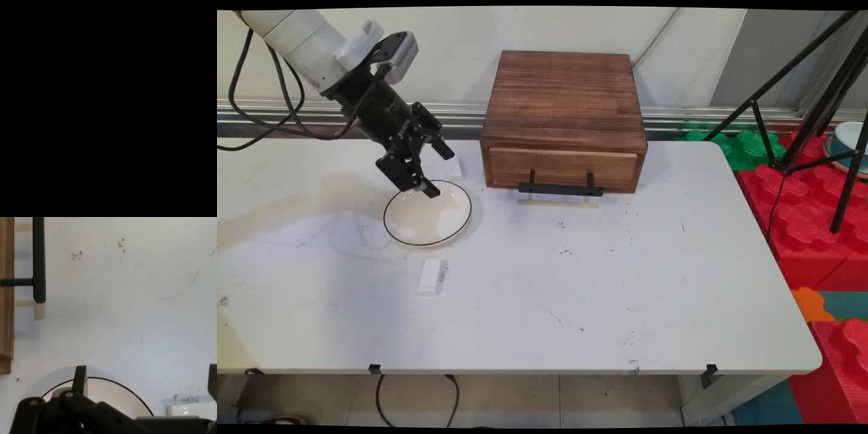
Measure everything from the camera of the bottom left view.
How far is the white block at (185, 410) from where the picture was taken?
Answer:
37.5 cm
Which of pixel (52, 418) and pixel (189, 393) is at the greater distance from the camera?
Answer:
pixel (189, 393)
Please estimate how far pixel (32, 262) lies from the white block at (185, 410).
Answer:
31.4 cm
